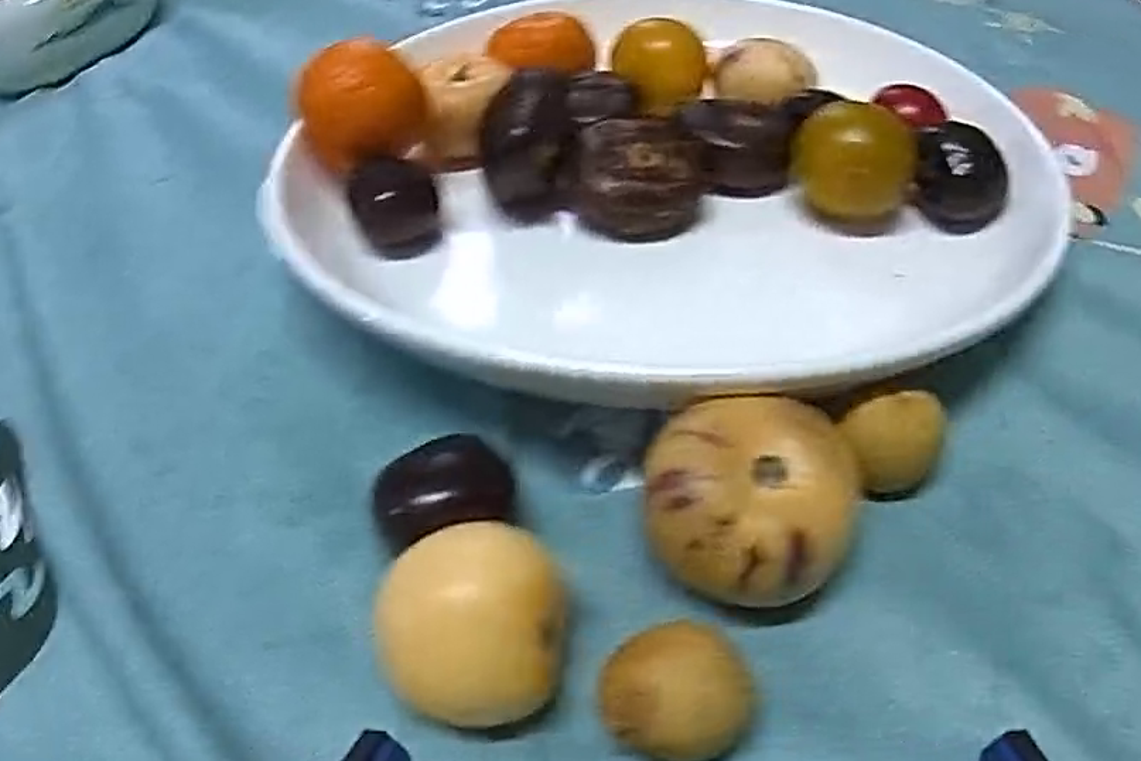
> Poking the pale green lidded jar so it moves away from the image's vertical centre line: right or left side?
right
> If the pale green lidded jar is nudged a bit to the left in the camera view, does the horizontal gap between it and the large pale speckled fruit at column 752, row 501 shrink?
no
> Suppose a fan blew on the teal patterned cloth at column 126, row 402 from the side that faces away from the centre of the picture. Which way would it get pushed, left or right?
right
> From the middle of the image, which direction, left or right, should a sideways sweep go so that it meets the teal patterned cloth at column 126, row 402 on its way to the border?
left
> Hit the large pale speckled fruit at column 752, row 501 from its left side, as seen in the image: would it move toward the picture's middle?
no
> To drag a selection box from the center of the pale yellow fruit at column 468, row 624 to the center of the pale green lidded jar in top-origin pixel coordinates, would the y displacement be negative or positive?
negative
